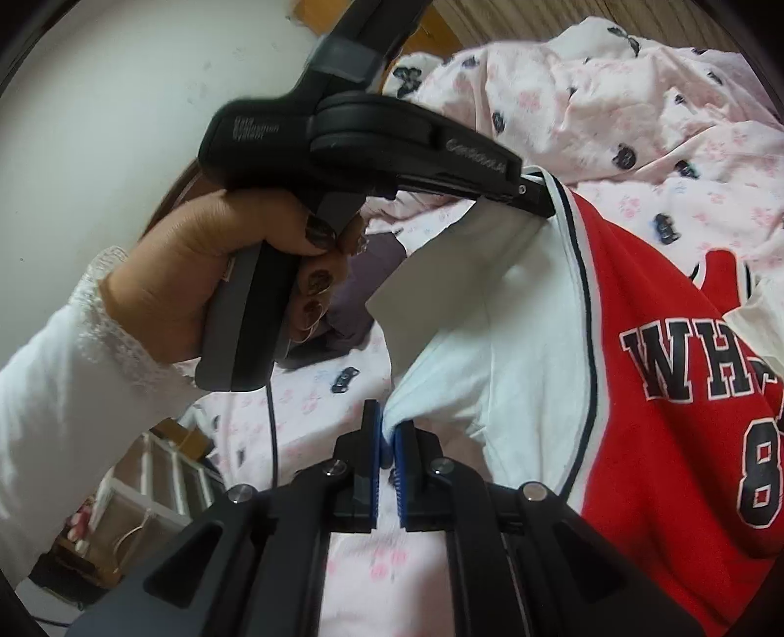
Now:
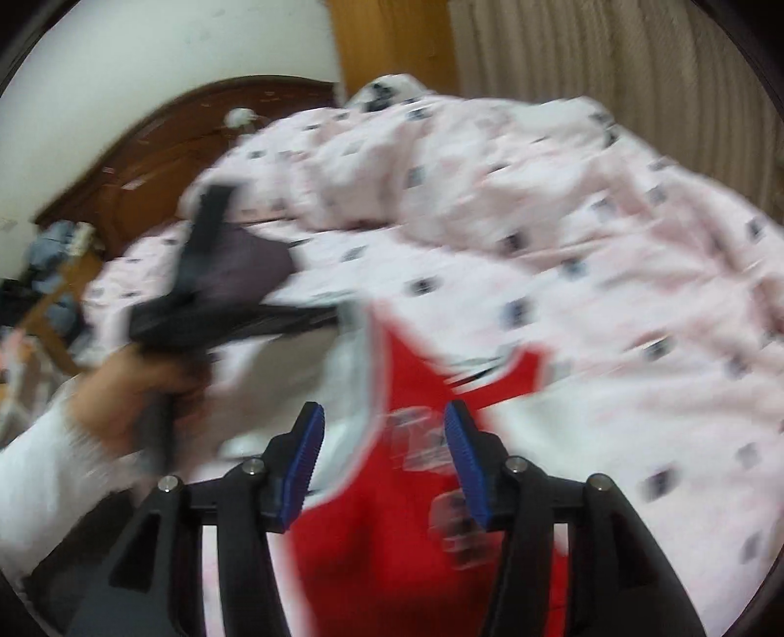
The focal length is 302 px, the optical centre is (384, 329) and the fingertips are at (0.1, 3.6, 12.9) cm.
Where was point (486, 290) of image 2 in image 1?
[623, 215]
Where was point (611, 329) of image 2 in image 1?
[746, 218]
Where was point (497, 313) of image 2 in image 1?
[647, 234]
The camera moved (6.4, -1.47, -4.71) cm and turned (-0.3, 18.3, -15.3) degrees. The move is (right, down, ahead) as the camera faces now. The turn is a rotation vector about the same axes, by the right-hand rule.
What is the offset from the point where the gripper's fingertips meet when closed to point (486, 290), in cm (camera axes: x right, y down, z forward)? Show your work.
Match in image 1: (623, 215)
Lens distortion: too large to triangulate
Depth by eye ≈ 32.3 cm
Right of the camera ≈ 11.4 cm
Down from the camera ≈ -4.3 cm
From the fingertips = (right, down, depth) - fingertips = (11.4, -4.3, 32.3) - (0.1, 3.6, 12.9) = (11.3, -7.9, 19.4) cm
Is that point where the fingertips would close? no
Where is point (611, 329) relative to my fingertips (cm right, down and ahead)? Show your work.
Match in image 1: (746, 218)
Lens distortion: too large to triangulate
Depth by eye ≈ 23.5 cm
Right of the camera ≈ 22.3 cm
Down from the camera ≈ 0.0 cm
From the fingertips = (right, down, depth) - fingertips = (22.3, 0.0, 23.5) - (0.1, 3.6, 12.9) = (22.2, -3.6, 10.6) cm
Is that point where the fingertips would close? no
